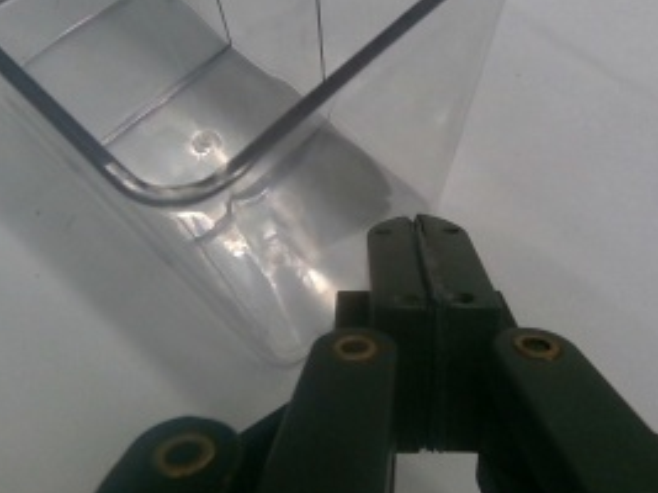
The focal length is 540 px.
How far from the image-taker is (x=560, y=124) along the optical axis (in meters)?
0.15

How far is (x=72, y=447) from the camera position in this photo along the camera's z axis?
0.12 metres

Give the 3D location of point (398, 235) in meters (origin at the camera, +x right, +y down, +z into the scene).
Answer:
(0.014, -0.002, 0.105)

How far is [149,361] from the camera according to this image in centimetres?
13.1

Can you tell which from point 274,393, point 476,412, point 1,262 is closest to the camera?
point 476,412

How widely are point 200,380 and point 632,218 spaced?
0.389ft

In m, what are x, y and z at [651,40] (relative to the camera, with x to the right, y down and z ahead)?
(0.103, -0.066, 0.162)

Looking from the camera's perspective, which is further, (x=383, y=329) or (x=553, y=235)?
(x=553, y=235)

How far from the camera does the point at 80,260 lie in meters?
0.14

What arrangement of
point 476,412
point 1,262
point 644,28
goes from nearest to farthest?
1. point 476,412
2. point 1,262
3. point 644,28

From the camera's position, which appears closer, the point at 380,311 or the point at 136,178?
the point at 380,311

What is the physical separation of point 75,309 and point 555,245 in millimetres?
123

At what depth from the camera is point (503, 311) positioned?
3.15 inches

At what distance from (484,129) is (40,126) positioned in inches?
5.03

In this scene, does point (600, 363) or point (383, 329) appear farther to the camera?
point (600, 363)

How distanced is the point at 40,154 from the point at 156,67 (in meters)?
0.04

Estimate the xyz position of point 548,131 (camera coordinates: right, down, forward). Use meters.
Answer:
(0.064, -0.033, 0.150)

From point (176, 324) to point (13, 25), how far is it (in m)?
0.12

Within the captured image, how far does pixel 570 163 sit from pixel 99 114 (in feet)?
0.45

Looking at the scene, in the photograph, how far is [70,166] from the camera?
0.500 feet

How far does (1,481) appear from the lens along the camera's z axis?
0.12 m

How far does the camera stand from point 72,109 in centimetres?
15.9

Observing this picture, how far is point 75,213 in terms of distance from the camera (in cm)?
14.7
